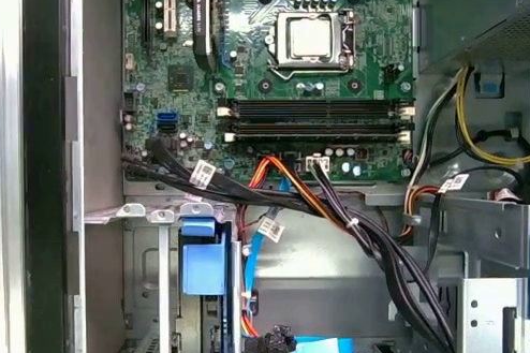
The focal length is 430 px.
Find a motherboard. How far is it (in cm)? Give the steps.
Pixel: (267, 33)
Opposite edges: (124, 54), (411, 54)
Apparent size = 411 - 124 = 287 px
Real size ≈ 24.2 cm
Distance from the camera = focal length × real size / apparent size = 430 × 24.2 / 287 = 36.3 cm
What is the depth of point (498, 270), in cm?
24.2
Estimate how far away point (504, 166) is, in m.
0.315
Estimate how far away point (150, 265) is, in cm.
37.6
